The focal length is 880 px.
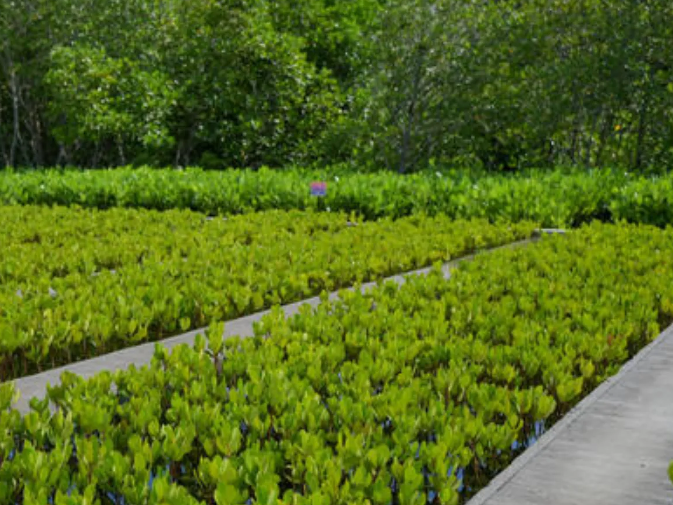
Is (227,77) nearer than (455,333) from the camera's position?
No

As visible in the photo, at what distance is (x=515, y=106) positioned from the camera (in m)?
22.4

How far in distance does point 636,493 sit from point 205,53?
2404 cm

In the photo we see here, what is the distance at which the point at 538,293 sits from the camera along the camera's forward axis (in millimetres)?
8132

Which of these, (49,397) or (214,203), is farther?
(214,203)

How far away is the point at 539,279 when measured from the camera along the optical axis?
28.7 ft

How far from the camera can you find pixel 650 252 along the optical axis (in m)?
10.7

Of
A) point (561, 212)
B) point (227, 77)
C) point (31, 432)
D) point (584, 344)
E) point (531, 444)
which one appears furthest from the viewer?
point (227, 77)

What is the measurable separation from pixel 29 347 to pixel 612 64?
17097mm

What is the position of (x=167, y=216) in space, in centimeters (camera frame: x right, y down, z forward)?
(-294, -63, 1522)

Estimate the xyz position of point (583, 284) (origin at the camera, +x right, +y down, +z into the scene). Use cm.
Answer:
(225, 31, 861)

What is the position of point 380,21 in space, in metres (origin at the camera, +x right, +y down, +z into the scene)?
(0.99, -5.60, 22.52)

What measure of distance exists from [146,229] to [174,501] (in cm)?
1020

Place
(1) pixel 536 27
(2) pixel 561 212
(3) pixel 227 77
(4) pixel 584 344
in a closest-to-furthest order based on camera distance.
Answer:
1. (4) pixel 584 344
2. (2) pixel 561 212
3. (1) pixel 536 27
4. (3) pixel 227 77

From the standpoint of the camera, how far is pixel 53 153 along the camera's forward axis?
33.4 metres

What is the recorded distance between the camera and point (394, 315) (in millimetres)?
6979

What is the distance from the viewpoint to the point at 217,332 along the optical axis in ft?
19.6

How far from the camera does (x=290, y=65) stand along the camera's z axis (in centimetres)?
2613

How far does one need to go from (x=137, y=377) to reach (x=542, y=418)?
2.31m

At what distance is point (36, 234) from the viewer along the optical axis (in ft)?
42.2

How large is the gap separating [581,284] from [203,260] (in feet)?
13.0

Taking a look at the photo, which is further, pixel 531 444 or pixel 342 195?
pixel 342 195

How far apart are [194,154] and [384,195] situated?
14.6 meters
